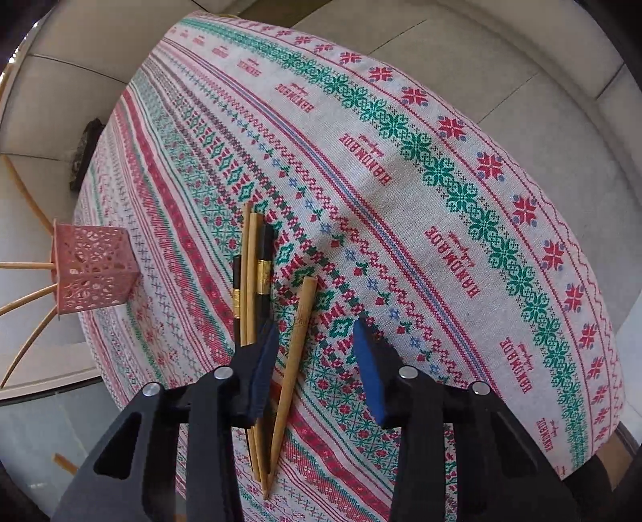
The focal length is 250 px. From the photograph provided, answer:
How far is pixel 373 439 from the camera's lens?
0.404ft

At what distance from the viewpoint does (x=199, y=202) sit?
0.171 meters

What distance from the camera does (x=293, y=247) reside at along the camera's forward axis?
0.138 meters

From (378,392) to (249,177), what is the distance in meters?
0.142

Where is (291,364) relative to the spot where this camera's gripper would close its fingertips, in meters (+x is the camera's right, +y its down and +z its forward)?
(-0.016, 0.022, 0.008)

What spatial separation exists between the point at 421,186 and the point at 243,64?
0.184 metres

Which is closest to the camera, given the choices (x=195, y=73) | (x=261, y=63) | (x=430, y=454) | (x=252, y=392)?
(x=430, y=454)

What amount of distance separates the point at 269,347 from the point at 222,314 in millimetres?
81

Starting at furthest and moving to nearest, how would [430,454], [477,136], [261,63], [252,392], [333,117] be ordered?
[261,63] → [333,117] → [477,136] → [252,392] → [430,454]

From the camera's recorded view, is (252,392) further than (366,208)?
No

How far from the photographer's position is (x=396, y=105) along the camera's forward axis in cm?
11.1

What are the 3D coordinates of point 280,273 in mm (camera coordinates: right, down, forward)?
(-21, 4, 142)

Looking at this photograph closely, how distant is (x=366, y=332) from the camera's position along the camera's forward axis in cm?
10.4

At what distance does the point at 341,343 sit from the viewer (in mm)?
130

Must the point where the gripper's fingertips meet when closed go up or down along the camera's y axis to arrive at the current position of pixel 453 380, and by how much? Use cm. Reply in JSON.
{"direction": "down", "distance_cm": 2.4}

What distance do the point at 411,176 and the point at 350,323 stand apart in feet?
0.269

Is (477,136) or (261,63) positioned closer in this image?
(477,136)

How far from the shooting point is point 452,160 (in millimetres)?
102

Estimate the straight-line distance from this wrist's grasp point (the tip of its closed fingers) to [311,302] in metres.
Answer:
0.018

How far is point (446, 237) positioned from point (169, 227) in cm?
21.0

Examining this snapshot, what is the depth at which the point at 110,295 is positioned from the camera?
0.201 meters

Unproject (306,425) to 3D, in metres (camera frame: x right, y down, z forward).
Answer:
(-0.006, 0.106, 0.141)

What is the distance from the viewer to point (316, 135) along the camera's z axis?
13.1 centimetres

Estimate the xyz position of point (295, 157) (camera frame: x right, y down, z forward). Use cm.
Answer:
(-1.2, -6.4, 13.7)

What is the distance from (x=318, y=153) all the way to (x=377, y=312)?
3.65 inches

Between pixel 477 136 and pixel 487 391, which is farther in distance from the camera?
pixel 477 136

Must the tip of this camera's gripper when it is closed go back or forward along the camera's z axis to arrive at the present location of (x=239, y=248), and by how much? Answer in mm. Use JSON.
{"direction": "forward", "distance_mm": 26}
